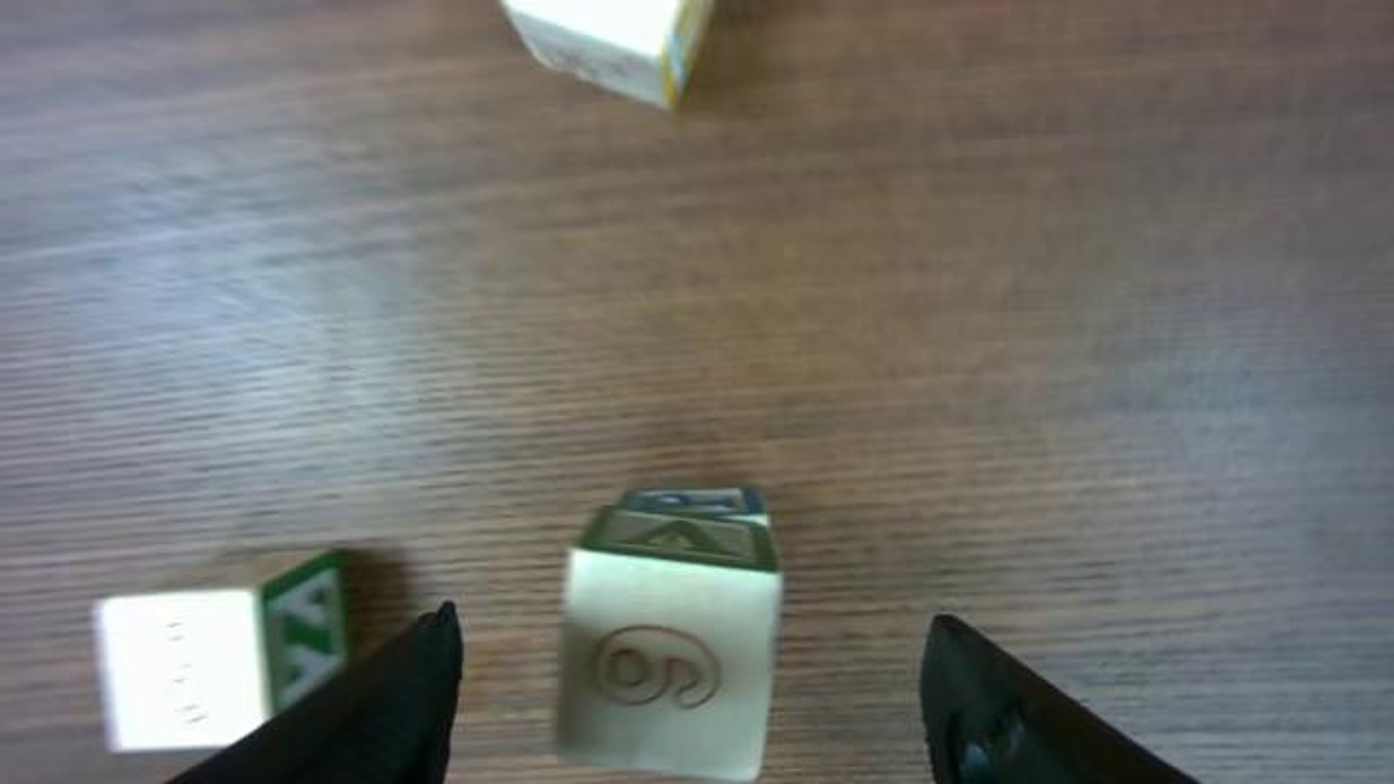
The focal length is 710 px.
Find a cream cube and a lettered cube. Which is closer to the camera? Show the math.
Cream cube: at (676, 584), depth ≈ 9.4 cm
Lettered cube: at (221, 643), depth ≈ 13.0 cm
Depths: 9.4 < 13.0
Answer: cream cube
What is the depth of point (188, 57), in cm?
15.6
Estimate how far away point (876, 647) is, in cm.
15.6
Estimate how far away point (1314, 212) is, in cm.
15.0
